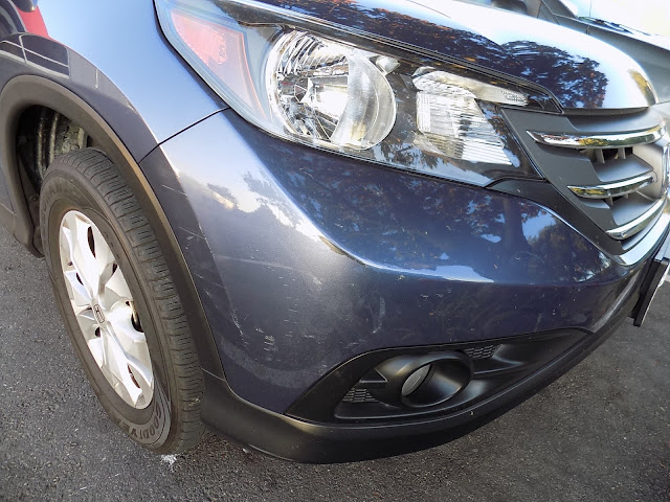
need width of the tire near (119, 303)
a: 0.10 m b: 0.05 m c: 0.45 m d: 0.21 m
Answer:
d
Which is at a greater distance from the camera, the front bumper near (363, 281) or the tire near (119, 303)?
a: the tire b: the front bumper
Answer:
a
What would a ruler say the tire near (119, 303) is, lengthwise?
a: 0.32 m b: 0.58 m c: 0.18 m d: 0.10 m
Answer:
b
